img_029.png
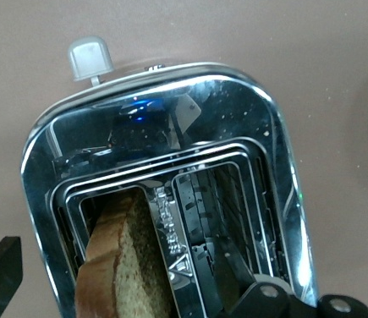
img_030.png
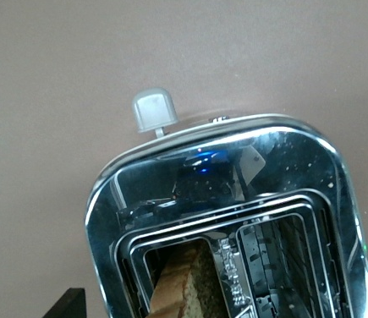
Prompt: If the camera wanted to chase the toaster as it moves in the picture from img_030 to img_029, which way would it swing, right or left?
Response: Left

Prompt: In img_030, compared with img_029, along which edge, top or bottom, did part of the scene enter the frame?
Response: Top

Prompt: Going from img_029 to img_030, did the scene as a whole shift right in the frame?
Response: Yes

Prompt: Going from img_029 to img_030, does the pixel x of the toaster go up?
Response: Yes

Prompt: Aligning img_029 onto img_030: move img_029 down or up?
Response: Down

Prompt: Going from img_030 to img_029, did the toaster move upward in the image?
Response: Yes

